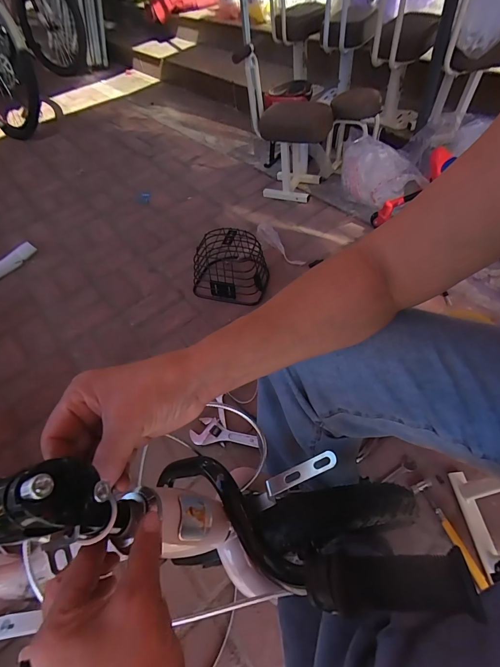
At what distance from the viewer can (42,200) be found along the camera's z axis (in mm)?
1428

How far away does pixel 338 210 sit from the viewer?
123.4 centimetres

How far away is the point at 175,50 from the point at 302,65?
109.6 centimetres

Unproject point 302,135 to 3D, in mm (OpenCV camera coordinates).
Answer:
(184, -693, 1137)

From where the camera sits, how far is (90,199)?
4.722ft

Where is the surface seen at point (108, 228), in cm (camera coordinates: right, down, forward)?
(-57.3, -42.7, 131.6)

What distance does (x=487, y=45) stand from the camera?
0.94 metres

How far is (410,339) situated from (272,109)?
111.2 centimetres

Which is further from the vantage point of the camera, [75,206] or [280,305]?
[75,206]

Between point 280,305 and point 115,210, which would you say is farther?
point 115,210

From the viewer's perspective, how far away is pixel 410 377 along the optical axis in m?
0.34

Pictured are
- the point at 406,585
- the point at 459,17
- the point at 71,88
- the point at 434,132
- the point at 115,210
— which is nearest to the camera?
the point at 406,585

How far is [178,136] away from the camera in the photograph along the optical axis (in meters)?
1.73

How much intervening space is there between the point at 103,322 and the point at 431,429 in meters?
0.94

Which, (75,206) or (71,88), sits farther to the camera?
(71,88)

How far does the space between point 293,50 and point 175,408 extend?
166.9 cm

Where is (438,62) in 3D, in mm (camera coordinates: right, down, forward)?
(643, -921, 1108)

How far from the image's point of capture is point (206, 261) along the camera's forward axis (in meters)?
1.01

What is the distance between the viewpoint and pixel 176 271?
1150mm

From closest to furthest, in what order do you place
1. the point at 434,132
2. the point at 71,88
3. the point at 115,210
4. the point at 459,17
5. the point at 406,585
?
the point at 406,585
the point at 459,17
the point at 434,132
the point at 115,210
the point at 71,88

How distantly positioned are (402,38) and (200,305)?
43.80 inches

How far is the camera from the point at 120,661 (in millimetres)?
157

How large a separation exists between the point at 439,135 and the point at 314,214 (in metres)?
0.49
